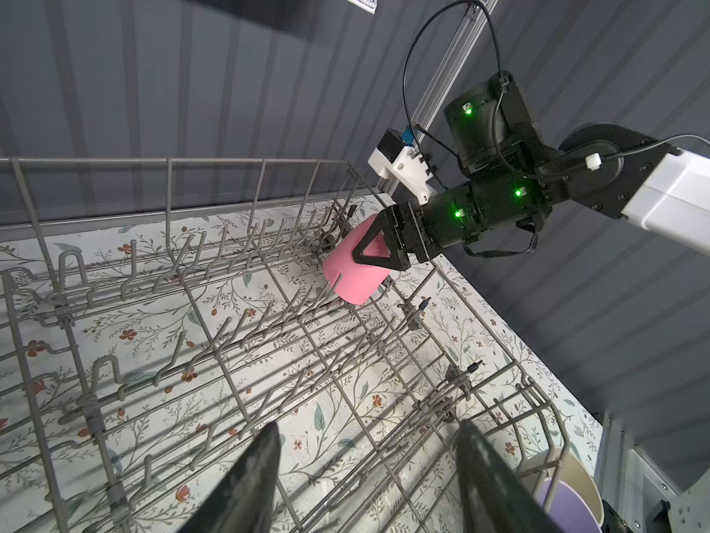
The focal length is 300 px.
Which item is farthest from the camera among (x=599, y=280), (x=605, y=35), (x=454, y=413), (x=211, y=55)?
(x=599, y=280)

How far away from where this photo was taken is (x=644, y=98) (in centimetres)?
47.4

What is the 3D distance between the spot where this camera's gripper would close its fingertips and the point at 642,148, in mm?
276

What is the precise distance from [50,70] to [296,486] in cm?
48.2

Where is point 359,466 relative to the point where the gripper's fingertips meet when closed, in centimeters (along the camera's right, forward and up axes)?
(0.2, 26.6, -17.5)

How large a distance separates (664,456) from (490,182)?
69.8cm

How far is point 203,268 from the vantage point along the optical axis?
451 mm

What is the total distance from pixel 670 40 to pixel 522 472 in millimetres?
630

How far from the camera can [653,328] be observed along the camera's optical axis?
529 mm

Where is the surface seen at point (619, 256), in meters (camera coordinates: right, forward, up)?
(0.499, 0.540, 0.018)

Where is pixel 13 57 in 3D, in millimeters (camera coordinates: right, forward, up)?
(-326, 301, 188)

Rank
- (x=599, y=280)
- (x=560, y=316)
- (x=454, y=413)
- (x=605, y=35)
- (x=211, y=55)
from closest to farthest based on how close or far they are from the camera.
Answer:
1. (x=211, y=55)
2. (x=454, y=413)
3. (x=605, y=35)
4. (x=599, y=280)
5. (x=560, y=316)

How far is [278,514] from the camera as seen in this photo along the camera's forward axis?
306 millimetres

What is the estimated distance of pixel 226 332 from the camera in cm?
40.7

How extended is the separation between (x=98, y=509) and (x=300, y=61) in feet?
1.813

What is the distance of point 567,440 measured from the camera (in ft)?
1.021

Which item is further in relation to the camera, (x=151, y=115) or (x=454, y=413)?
(x=454, y=413)

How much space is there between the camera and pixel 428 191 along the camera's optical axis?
348 millimetres

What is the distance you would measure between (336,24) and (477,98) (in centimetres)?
31.7

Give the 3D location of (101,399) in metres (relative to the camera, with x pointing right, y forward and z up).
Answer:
(-0.231, 0.284, -0.113)

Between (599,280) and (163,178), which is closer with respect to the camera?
(163,178)

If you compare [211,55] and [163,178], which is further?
[163,178]

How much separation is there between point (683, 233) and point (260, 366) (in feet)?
1.426

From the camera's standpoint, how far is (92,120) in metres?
0.372

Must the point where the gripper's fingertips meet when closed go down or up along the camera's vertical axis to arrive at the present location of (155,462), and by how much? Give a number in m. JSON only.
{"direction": "down", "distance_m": 0.125}

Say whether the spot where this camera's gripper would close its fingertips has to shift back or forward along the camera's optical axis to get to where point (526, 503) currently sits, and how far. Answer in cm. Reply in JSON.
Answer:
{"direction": "back", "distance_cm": 3.3}

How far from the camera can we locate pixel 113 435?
0.972ft
